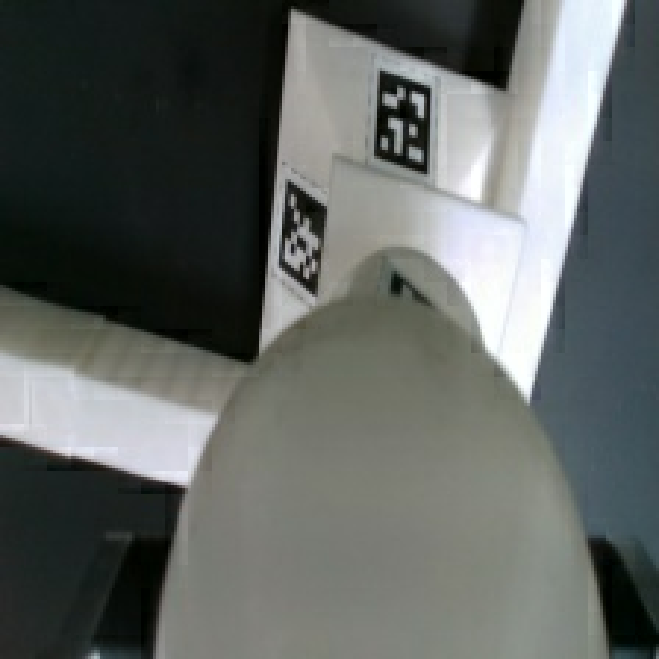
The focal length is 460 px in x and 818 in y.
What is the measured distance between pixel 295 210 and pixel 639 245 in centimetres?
14.9

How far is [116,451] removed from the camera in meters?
0.178

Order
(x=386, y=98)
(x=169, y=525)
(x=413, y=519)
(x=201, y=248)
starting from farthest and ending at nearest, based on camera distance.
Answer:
(x=169, y=525)
(x=201, y=248)
(x=386, y=98)
(x=413, y=519)

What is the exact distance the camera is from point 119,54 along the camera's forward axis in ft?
0.579

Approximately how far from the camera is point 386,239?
13.6 cm

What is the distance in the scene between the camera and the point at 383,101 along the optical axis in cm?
17.0

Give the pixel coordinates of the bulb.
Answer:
[369,472]

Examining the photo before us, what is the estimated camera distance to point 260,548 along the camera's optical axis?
0.062 m

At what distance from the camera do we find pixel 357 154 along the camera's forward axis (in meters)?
0.167

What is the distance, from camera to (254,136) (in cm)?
18.5

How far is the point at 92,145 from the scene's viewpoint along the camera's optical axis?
183 millimetres

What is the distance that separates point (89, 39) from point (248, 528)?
0.157 metres

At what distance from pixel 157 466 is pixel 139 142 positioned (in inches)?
2.83

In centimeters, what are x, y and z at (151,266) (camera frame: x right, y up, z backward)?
(-7.6, 1.4, -19.5)

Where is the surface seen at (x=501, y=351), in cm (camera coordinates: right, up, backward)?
(6.3, -0.6, -17.6)

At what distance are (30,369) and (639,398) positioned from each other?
0.258 m

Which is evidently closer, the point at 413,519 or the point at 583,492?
the point at 413,519

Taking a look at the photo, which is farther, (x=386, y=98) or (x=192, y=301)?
(x=192, y=301)
